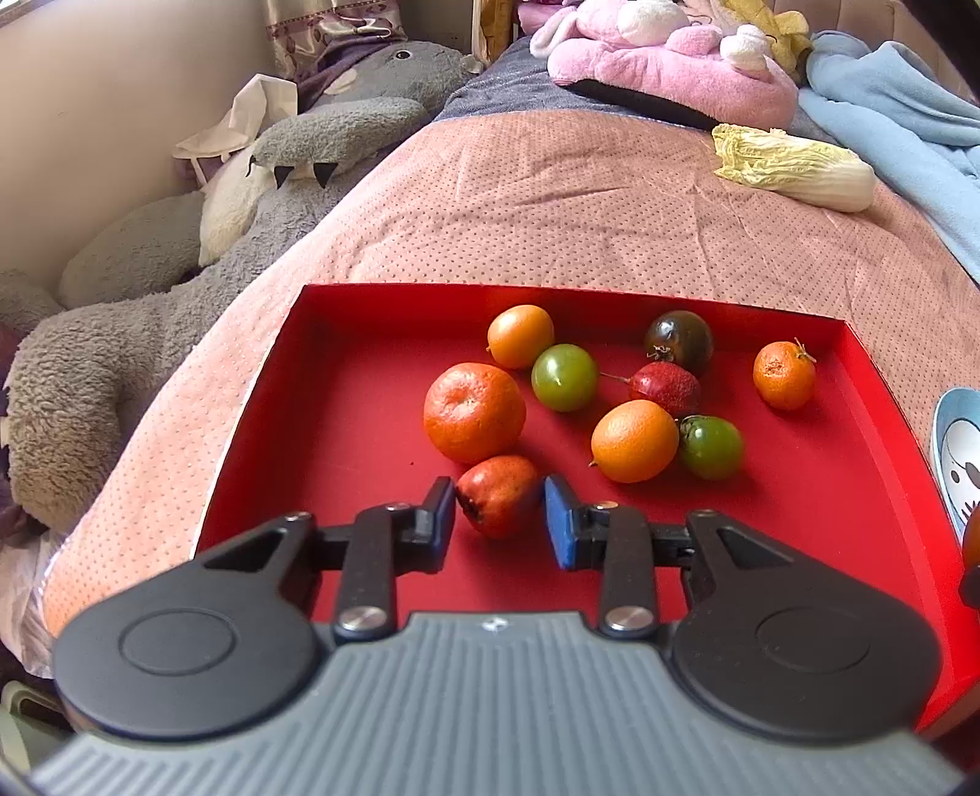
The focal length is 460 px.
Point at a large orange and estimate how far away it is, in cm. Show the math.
Pixel: (473, 412)
Edge pixels: (424, 430), (521, 394)
Span in pixels = sqrt((521 - 424)^2 + (430 - 394)^2) = 103 px
Physical span ≈ 4.1 cm
Distance = focal length * physical span / span in pixels = 460 * 4.1 / 103 = 18.3 cm
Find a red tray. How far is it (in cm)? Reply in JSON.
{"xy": [343, 392], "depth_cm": 21.2}
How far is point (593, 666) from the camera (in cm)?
4.9
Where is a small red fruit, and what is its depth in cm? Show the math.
Pixel: (498, 493)
Edge pixels: (468, 519), (538, 469)
Span in pixels = sqrt((538 - 468)^2 + (519 - 469)^2) = 86 px
Physical span ≈ 3.1 cm
Distance = focal length * physical span / span in pixels = 460 * 3.1 / 86 = 16.6 cm
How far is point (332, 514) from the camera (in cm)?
17.1
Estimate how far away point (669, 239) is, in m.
0.326
